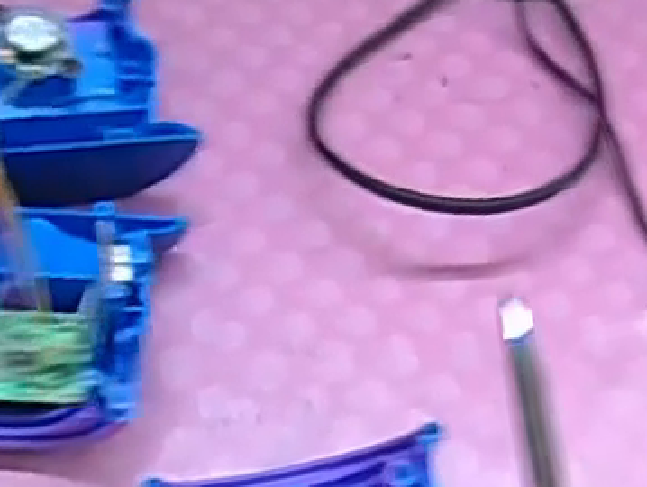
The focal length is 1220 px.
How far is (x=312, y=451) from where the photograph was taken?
36.8 centimetres

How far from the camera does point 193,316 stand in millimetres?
395

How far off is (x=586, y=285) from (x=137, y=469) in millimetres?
161

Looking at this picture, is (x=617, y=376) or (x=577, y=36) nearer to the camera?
(x=617, y=376)

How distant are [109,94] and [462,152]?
0.129 metres

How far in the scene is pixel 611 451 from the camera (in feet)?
1.230

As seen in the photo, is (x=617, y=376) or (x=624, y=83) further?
(x=624, y=83)

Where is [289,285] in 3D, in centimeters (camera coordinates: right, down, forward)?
(-1.1, 1.4, 40.4)

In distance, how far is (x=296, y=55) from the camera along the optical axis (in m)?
0.460

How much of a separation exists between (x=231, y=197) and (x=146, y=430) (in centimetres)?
8.8

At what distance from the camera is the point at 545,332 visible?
15.75 inches

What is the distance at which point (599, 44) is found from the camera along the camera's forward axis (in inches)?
18.15

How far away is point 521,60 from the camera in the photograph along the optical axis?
46.0 centimetres

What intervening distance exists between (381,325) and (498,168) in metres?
0.083

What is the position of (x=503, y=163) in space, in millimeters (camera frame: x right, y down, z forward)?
(66, -29, 442)

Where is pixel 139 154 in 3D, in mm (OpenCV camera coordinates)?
(-60, -29, 398)

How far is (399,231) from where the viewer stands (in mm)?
420

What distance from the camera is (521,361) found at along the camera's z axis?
292 mm

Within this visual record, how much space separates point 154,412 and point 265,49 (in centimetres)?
15.4

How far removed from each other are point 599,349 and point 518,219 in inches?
2.21
